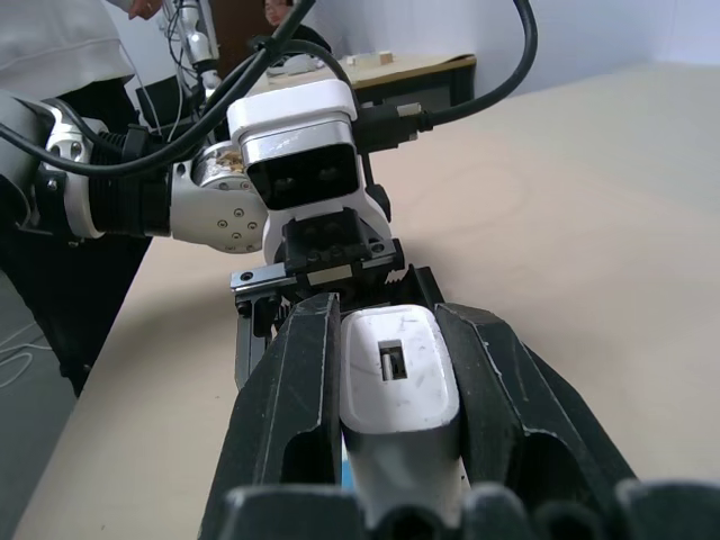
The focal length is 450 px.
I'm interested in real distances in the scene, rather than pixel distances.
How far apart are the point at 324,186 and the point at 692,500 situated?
0.156 m

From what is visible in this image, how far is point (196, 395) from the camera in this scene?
0.732 feet

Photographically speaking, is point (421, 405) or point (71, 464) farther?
point (71, 464)

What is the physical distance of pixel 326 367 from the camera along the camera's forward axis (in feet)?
0.226

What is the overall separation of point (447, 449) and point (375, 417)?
14 mm

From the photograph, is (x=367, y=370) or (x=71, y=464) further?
(x=71, y=464)

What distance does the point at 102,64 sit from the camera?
29.69 inches

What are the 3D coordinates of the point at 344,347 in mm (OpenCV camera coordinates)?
(-2, 16, 92)

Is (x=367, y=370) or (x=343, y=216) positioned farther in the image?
(x=343, y=216)

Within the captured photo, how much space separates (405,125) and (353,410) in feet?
0.420

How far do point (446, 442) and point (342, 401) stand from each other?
0.019 meters

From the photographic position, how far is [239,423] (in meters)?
0.061

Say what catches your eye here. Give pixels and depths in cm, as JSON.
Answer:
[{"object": "white charger", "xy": [397, 378], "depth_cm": 8.4}]

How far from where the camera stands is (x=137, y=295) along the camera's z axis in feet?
1.086

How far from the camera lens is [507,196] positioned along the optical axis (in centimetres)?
37.8

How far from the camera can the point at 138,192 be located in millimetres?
243

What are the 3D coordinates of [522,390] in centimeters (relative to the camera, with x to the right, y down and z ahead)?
(2.4, 1.8, 6.4)

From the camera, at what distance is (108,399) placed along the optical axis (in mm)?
235
